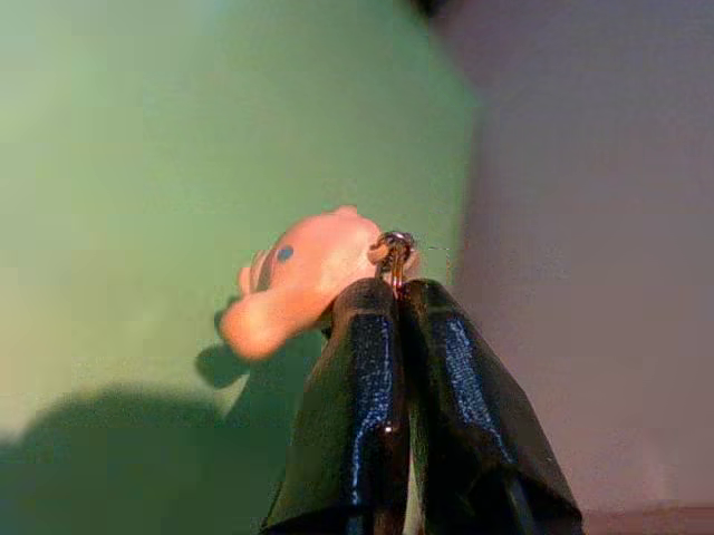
ok so the surface at column 399, row 352 and the surface at column 25, row 425, which one is further away from the camera in this shot
Answer in a sentence. -> The surface at column 25, row 425 is deeper.
ok so the surface at column 382, row 264 and the surface at column 326, row 428, which one is further away from the camera in this shot
Answer in a sentence. -> The surface at column 382, row 264 is deeper.
ok so the surface at column 454, row 358 and the surface at column 372, row 292, which one is further away from the camera in this shot
Answer in a sentence. -> The surface at column 372, row 292 is deeper.
